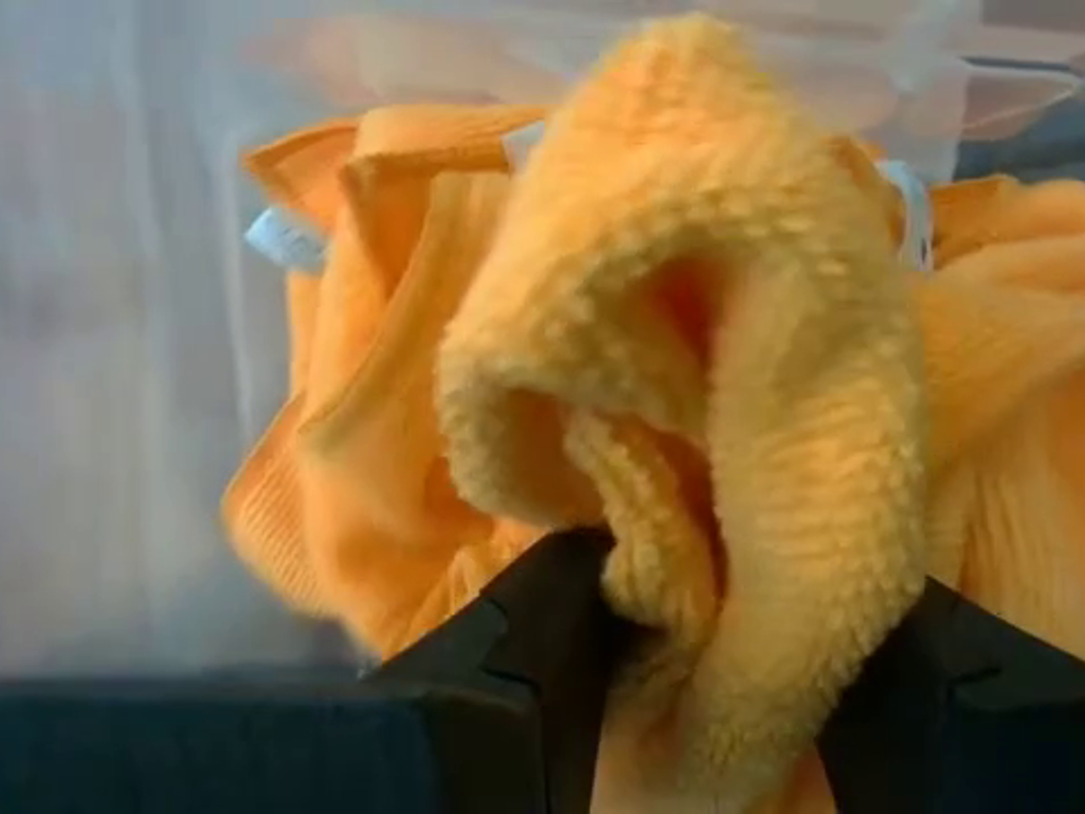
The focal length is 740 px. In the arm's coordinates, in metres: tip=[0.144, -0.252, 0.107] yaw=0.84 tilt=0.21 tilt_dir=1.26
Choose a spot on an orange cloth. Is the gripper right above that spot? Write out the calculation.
Orange cloth: at (676, 313)
Spot straight below the gripper: (708, 541)
Gap right in the image ≈ -0.011 m
Gap up in the image ≈ 0.037 m
Image right, in the arm's axes = (cos(yaw), sin(yaw)) = (cos(0.84), sin(0.84)) = (0.667, 0.745)
Image up, in the arm's axes = (-sin(yaw), cos(yaw)) = (-0.745, 0.667)
Move = gap right × image right + gap up × image up = -0.011 × (0.667, 0.745) + 0.037 × (-0.745, 0.667) = (-0.035, 0.016) m
Target = tip + move = (0.144, -0.252) + (-0.035, 0.016) = (0.109, -0.236) m
Distance to move = √((-0.035)² + 0.016²) = 0.038 m
Lined up (within 0.02 m)? 0.038 ≥ 0.02, so no
